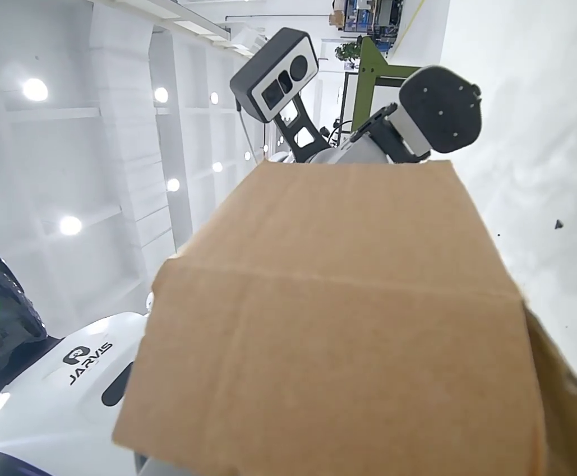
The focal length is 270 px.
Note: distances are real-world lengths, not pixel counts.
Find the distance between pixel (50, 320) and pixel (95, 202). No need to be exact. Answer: 72 in
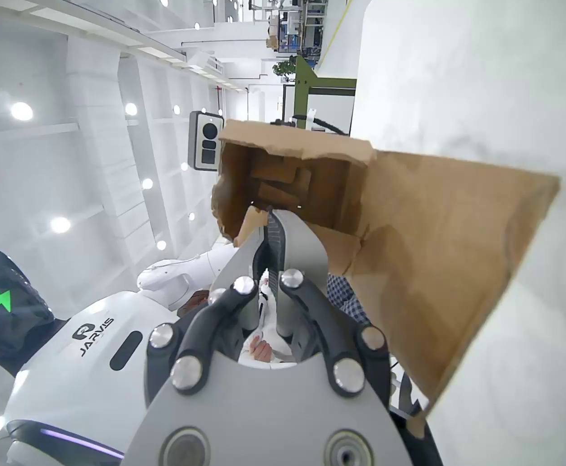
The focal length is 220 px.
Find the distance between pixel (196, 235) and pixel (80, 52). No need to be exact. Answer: 178 in
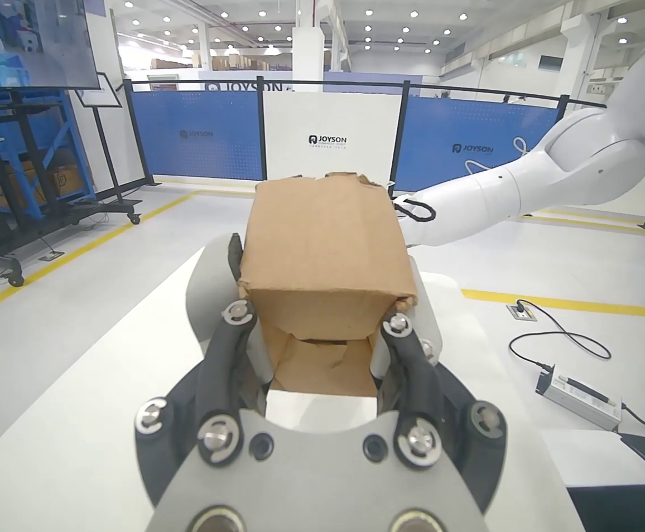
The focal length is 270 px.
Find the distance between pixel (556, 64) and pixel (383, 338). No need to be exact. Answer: 243 in
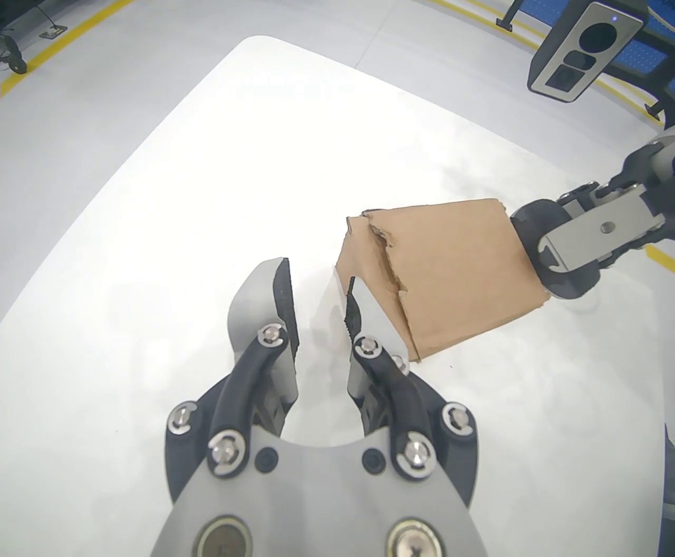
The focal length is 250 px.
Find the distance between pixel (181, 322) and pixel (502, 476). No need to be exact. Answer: 10 in
